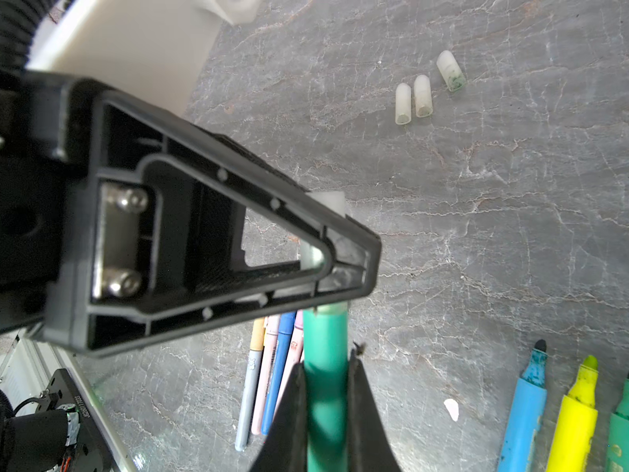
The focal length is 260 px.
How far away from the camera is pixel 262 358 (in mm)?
264

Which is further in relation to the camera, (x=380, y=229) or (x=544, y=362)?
(x=380, y=229)

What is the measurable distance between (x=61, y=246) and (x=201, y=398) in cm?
27.8

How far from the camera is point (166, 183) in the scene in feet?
0.255

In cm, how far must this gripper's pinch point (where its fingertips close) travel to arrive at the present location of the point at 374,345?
14.1

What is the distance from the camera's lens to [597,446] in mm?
149

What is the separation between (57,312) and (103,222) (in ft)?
0.093

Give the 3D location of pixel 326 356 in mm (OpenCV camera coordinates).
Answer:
(4, 35, 84)

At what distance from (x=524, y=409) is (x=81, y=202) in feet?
0.758

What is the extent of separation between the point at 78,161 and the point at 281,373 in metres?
0.227

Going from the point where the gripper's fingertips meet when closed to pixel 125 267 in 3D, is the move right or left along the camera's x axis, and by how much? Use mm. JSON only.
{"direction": "left", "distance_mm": 56}

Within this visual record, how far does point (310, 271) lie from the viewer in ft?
0.257

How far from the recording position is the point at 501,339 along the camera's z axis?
18.3cm

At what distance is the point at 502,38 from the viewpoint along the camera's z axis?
0.778 feet

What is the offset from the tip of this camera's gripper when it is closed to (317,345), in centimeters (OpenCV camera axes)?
(-0.2, -1.5, -1.2)

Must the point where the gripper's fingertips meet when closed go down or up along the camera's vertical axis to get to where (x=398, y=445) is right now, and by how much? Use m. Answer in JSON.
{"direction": "down", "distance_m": 0.096}

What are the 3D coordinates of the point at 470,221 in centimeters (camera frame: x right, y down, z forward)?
(12.7, -1.1, 21.1)

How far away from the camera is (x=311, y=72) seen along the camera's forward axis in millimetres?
354

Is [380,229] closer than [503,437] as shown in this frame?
No

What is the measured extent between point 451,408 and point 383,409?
4.9 cm

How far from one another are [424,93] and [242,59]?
33.8cm

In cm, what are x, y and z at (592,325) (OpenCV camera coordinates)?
(17.5, 5.3, 16.2)

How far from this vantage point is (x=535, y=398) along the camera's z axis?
0.513 feet

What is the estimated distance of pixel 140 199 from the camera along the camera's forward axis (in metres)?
0.075

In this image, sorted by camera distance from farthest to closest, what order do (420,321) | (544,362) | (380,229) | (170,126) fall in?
(380,229) > (420,321) > (544,362) > (170,126)

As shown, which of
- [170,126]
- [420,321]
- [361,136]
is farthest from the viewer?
[361,136]
